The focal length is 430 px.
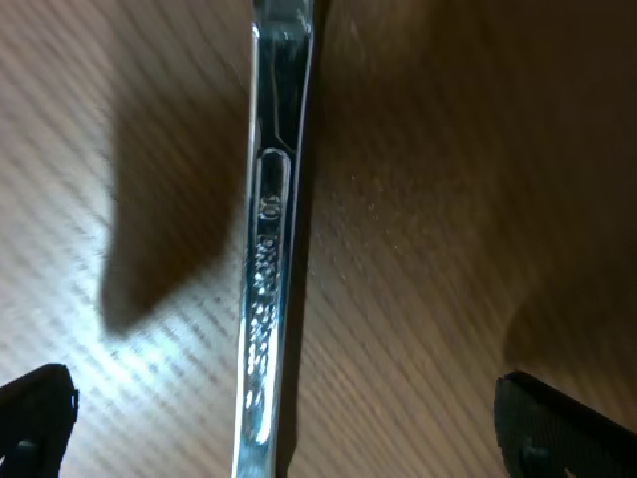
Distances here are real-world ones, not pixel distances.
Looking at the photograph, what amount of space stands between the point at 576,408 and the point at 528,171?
45mm

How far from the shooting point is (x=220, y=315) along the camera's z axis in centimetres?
10.3

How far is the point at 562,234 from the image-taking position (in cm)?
9.6

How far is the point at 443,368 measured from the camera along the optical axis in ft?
0.36

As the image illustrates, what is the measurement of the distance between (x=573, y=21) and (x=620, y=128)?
0.02 metres

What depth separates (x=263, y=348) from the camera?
97 mm

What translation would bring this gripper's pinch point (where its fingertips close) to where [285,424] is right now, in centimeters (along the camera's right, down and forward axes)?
(-0.1, 1.7, 2.2)

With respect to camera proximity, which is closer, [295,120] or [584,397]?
[295,120]

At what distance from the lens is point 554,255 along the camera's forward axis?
9.8 cm

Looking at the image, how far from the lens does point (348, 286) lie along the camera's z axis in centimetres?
10.0

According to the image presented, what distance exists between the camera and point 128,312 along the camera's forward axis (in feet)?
0.33

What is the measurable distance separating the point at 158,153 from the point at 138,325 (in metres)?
0.04

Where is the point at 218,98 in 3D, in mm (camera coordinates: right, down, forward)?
(-20, -27, 83)

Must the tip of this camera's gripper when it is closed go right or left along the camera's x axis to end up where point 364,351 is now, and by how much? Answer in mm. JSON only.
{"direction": "right", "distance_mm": 19}

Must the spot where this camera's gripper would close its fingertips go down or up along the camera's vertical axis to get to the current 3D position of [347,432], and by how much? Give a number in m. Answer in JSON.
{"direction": "down", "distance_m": 0.019}

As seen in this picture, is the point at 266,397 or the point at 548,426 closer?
the point at 548,426

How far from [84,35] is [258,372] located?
0.259 ft

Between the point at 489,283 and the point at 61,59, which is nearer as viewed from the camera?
the point at 61,59

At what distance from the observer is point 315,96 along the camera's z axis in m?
0.08

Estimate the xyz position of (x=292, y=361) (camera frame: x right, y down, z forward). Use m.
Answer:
(-0.007, 0.031, 0.108)

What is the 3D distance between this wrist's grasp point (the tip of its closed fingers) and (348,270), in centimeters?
3.1

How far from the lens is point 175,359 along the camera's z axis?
0.353ft

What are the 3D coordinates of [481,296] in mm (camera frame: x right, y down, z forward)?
(37, 13, 102)

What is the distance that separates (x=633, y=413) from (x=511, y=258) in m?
0.06

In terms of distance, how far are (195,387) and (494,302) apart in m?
0.08
